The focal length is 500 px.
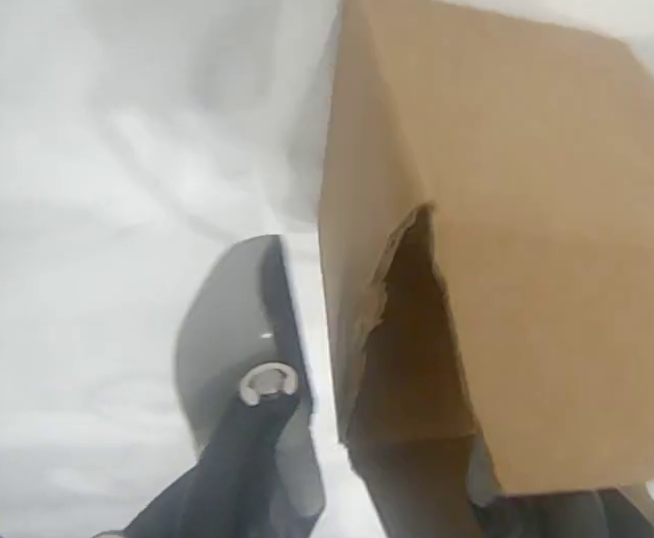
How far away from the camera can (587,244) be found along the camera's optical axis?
0.253 feet

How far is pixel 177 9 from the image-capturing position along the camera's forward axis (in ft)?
0.409

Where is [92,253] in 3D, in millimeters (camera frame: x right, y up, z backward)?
(-82, 5, -184)

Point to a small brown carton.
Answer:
(562, 242)

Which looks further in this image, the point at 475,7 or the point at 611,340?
the point at 475,7

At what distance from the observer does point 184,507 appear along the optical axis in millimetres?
78

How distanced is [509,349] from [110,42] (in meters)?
0.121

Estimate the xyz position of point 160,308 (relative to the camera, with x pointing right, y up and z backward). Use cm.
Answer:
(-6.7, -1.6, -20.9)

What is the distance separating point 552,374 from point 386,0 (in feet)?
0.313

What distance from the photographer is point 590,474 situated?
0.063 meters

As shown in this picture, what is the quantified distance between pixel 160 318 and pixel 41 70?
107 millimetres

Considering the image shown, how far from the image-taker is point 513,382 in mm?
66

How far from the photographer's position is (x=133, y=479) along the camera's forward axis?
0.346 meters

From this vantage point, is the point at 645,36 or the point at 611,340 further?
the point at 645,36

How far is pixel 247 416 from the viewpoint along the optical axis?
9.3 centimetres

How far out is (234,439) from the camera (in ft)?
0.288

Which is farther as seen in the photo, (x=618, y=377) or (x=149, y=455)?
(x=149, y=455)
